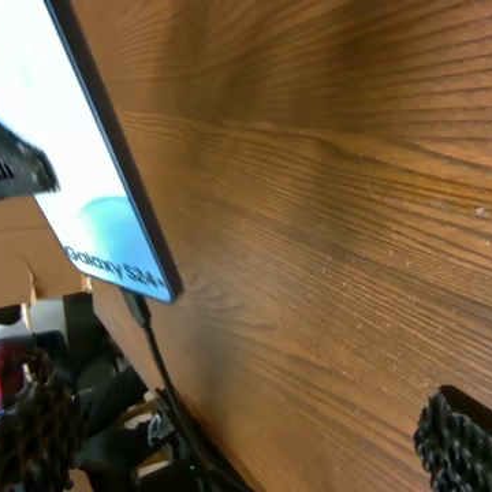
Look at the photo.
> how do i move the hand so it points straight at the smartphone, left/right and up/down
8.0 cm left; 7.0 cm up
